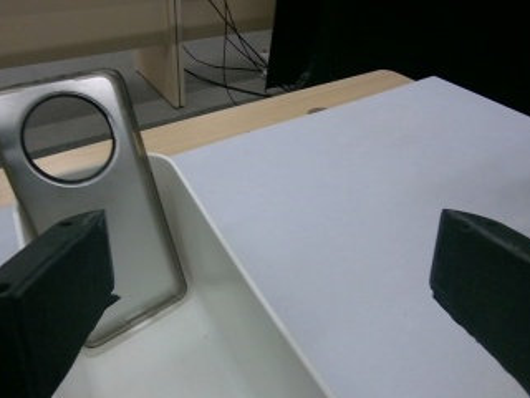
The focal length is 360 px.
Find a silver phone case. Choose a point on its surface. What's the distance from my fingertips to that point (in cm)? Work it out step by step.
Where the fingertips would meet: at (273, 223), depth ≈ 11.4 cm
Silver phone case: at (120, 191), depth ≈ 23.2 cm
Forward = object depth - fingertip depth = 23.2 - 11.4 = 11.8 cm
Right of the fingertips ≈ -8.9 cm
Down from the fingertips ≈ -1.2 cm
Distance = sqrt(forward^2 + right^2 + down^2) = sqrt(11.8^2 + (-8.9)^2 + (-1.2)^2) = 14.8 cm
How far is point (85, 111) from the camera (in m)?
1.809
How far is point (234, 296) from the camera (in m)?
0.195
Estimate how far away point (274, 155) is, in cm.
42.4
